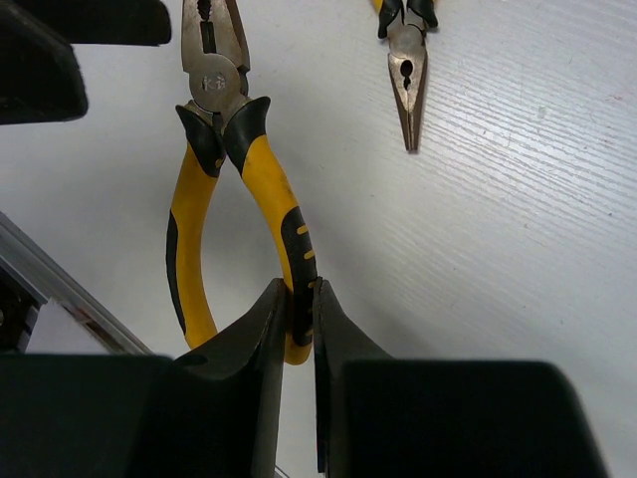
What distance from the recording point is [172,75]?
11.80 inches

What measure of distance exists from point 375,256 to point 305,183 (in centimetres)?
6.7

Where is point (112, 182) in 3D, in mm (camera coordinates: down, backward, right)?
(-53, -330, -175)

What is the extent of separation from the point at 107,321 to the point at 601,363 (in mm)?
357

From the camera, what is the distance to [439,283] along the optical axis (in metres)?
0.225

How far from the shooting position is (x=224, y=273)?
0.937ft

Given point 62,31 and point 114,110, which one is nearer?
point 62,31

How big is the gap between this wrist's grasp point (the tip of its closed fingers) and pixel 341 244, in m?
0.103

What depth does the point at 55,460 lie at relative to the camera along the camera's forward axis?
2.9 centimetres

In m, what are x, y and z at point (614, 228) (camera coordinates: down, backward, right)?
(-0.008, -0.191, 0.146)

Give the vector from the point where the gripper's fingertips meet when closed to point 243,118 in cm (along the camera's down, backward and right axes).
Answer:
(-5.9, 2.0, -1.9)

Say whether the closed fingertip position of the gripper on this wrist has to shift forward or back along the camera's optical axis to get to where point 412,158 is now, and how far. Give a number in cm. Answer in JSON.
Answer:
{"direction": "forward", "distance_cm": 8.0}

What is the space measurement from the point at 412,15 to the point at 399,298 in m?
0.161

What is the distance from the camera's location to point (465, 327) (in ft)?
0.723

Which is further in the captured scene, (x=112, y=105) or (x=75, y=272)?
(x=75, y=272)

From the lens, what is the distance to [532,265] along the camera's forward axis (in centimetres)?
20.6

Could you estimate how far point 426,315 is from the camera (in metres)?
0.229

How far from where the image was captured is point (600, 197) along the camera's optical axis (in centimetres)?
19.3

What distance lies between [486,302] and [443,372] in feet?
0.658

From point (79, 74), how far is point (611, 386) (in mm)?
249

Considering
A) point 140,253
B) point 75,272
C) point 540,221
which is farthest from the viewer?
point 75,272

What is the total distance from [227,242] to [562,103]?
0.728 feet

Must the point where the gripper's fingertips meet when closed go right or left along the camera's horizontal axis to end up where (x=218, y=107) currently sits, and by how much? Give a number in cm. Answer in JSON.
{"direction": "left", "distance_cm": 2.7}

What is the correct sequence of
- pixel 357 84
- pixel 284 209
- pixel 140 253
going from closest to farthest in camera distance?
pixel 284 209
pixel 357 84
pixel 140 253

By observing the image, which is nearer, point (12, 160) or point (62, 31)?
point (62, 31)

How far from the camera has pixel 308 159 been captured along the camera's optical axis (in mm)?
256

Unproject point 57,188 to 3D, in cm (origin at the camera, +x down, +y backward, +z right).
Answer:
(-5.2, -35.9, -24.4)
